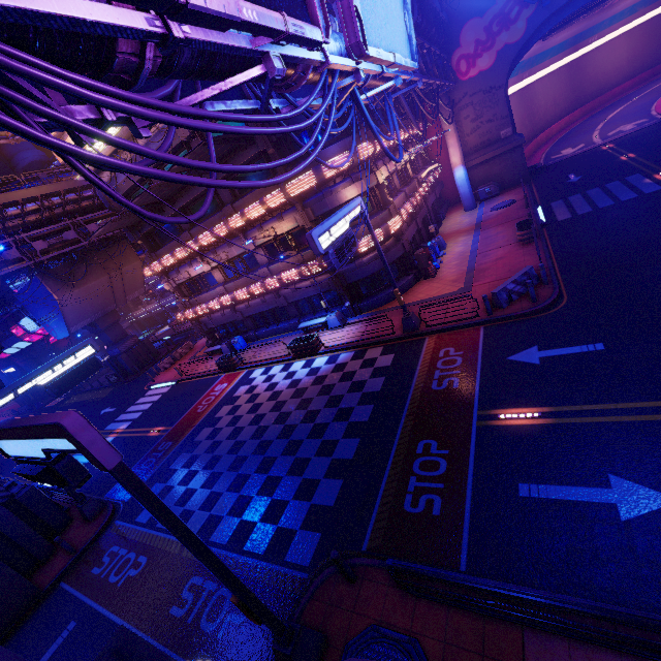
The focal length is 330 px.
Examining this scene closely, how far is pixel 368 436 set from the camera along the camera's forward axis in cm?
1255

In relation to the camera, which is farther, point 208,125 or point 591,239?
point 591,239

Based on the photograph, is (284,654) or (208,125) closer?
(208,125)

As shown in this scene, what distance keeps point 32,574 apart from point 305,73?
2207cm

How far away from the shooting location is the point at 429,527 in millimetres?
8633

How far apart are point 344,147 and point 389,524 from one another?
18.7 metres

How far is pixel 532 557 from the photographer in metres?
7.10

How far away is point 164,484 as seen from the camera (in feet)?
53.0

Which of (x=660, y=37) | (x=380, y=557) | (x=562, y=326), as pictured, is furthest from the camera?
(x=660, y=37)

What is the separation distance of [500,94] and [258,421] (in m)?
35.2

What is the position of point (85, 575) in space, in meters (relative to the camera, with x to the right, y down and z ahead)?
(-9.78, 9.78, 13.17)

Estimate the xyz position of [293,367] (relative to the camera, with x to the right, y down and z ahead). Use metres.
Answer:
(-2.32, 2.32, 20.95)

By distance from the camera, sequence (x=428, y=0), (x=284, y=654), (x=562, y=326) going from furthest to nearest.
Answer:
(x=428, y=0) > (x=562, y=326) > (x=284, y=654)

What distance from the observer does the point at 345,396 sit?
1555 cm

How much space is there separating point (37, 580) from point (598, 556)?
20142 mm

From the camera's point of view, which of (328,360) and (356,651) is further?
(328,360)

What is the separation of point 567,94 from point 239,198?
2159 inches

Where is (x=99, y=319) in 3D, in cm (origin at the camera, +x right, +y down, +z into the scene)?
(-2645, -124, 3788)

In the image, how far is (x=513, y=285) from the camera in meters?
15.5

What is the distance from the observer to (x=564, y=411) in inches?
381

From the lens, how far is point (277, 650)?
22.6 feet

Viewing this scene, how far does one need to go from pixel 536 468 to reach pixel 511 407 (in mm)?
2347

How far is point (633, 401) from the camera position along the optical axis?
900cm
